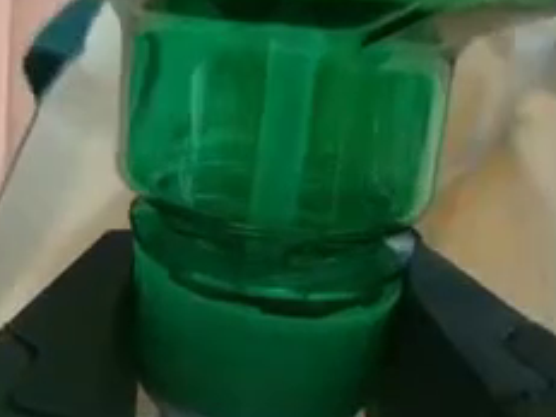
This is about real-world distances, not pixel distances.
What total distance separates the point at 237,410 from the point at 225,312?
1.1 cm

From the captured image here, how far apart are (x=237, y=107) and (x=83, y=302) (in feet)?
0.083

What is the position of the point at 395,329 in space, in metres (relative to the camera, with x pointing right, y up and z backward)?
(0.012, -0.012, -0.086)

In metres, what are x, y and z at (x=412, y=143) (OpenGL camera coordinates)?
(0.012, 0.006, -0.075)

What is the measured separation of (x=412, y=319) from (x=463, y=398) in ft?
0.044

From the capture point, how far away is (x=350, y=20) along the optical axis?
0.223ft

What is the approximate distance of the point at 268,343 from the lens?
0.078 metres

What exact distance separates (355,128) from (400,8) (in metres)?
0.012

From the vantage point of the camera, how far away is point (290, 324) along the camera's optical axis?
0.078 meters

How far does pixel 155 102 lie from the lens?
0.245 ft

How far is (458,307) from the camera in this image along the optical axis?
0.277 ft

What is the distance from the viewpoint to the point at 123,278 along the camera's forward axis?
0.283 ft

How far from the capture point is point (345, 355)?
0.264 feet

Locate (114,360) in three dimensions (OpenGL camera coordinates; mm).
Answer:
(-16, -14, -75)

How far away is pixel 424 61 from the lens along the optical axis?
0.073m

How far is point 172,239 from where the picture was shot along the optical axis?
8.0cm

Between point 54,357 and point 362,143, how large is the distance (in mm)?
34
